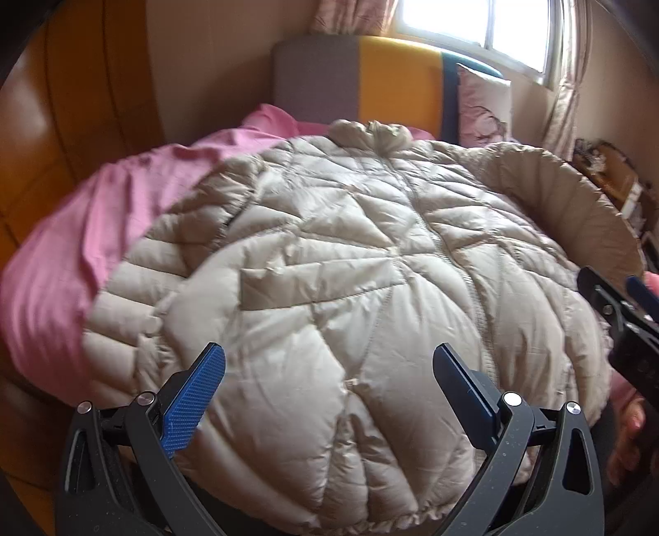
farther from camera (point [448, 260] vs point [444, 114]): point [444, 114]
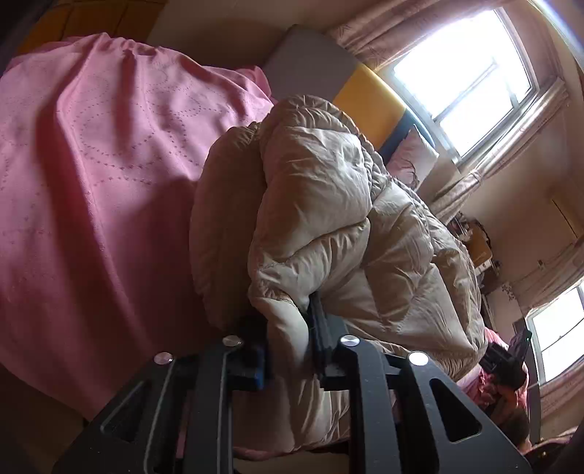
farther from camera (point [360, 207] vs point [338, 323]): point [360, 207]
